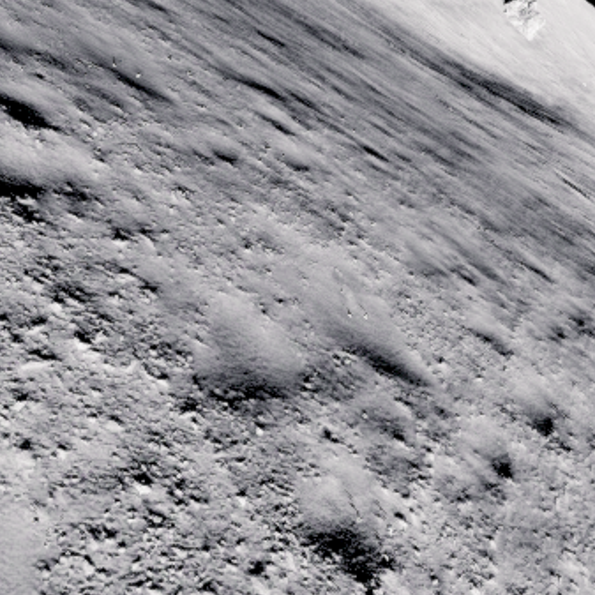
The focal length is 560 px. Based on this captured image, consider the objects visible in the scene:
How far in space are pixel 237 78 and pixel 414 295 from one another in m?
4.40

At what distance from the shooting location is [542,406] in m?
6.84

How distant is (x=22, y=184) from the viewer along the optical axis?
3.94 m

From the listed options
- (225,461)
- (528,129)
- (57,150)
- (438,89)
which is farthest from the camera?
(528,129)

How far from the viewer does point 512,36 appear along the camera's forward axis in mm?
60209

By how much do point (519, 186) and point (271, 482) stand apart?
548 inches

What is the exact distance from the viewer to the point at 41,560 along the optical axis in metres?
2.62

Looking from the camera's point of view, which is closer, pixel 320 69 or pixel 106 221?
pixel 106 221

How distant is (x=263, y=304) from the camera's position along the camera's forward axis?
4.78 m

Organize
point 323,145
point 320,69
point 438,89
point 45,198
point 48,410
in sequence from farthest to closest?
point 438,89, point 320,69, point 323,145, point 45,198, point 48,410

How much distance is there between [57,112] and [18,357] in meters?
2.68

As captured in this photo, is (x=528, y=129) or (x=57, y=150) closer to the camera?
(x=57, y=150)

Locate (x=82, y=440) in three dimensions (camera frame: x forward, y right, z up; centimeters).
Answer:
(305, -113, -72)

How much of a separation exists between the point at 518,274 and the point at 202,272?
684cm

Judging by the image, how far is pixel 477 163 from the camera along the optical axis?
14.5m

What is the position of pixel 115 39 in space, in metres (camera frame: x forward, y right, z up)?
(6.66, -2.32, 3.28)

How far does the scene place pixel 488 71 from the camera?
4680 cm

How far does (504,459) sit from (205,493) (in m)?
3.31

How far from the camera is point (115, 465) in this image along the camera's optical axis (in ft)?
10.1

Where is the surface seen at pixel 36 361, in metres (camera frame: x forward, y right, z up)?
(3.15, -1.45, -0.33)

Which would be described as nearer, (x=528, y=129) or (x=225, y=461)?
(x=225, y=461)

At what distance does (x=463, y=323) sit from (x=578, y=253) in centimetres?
827

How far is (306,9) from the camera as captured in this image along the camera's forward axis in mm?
18064
